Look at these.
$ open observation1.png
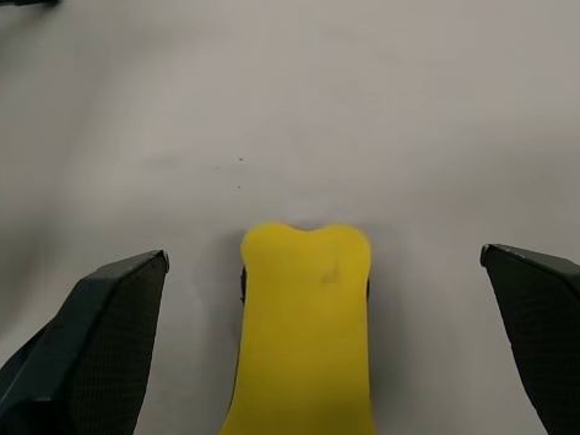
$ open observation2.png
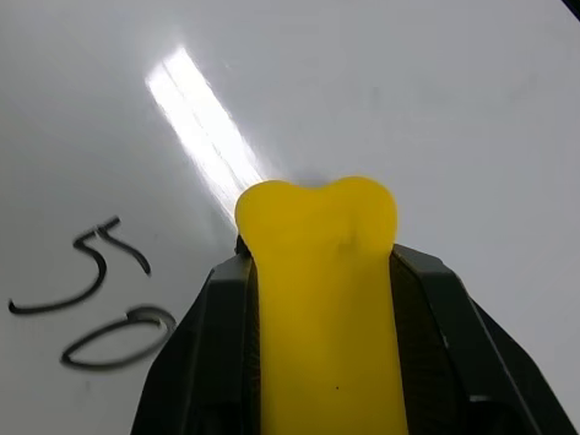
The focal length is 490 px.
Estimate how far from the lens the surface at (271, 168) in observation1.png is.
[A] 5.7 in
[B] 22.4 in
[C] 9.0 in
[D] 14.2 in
A
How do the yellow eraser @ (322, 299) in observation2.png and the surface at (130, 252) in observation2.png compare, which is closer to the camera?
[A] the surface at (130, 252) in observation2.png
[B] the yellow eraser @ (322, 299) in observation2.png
B
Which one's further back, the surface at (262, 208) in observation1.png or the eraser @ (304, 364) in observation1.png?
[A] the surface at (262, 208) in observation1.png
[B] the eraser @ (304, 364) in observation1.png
A
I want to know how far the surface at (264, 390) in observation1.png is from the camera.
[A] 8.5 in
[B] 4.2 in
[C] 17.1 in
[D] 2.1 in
B
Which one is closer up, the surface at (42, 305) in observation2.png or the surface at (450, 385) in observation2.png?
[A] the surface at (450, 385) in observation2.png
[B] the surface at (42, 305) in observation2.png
A
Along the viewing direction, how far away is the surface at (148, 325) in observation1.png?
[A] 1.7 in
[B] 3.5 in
B
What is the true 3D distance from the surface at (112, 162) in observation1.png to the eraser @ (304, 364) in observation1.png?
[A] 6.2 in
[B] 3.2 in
B
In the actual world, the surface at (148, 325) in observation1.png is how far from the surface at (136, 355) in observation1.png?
0.3 in
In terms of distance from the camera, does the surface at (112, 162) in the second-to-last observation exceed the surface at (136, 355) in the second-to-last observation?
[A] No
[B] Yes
B
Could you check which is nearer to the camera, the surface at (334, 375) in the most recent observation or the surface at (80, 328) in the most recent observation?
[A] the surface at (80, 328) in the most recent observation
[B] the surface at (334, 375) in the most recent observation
B
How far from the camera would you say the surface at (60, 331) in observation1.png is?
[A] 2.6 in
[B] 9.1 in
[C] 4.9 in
A
